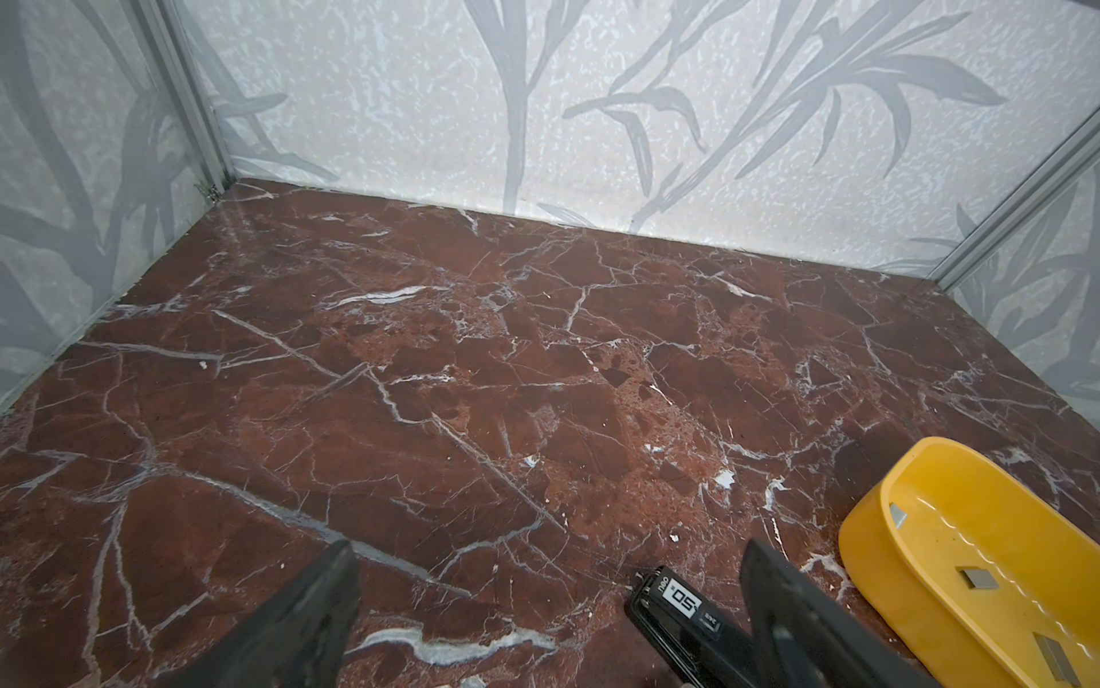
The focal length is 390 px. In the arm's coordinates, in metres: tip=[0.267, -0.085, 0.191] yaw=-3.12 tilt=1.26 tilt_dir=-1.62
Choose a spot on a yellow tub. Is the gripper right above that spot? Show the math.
Yellow tub: at (971, 519)
Spot straight below the gripper: (481, 677)
Gap right in the image ≈ 0.406 m
Gap up in the image ≈ 0.098 m
Image right, in the arm's axes = (cos(yaw), sin(yaw)) = (cos(-3.12), sin(-3.12)) = (-1.000, -0.022)
Image up, in the arm's axes = (-sin(yaw), cos(yaw)) = (0.022, -1.000)
Move = gap right · image right + gap up · image up = 0.406 · (-1.000, -0.022) + 0.098 · (0.022, -1.000) = (-0.404, -0.107) m
Goal = tip + move = (0.267, -0.085) + (-0.404, -0.107) = (-0.137, -0.192) m
Distance to move = √((-0.404)² + (-0.107)²) = 0.418 m
Lined up (within 0.02 m)? 0.418 ≥ 0.02, so no
